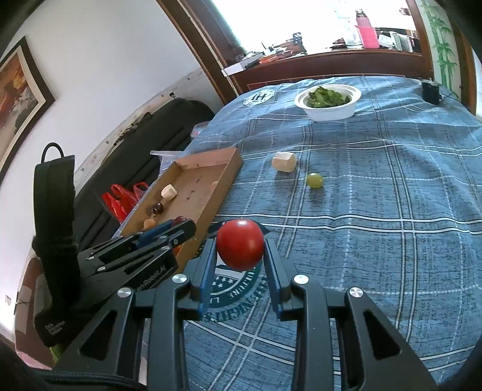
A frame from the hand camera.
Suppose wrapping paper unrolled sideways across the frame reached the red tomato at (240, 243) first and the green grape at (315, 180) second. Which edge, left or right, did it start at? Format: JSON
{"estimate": "left"}
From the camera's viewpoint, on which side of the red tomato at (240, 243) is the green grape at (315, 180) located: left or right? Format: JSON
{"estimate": "right"}
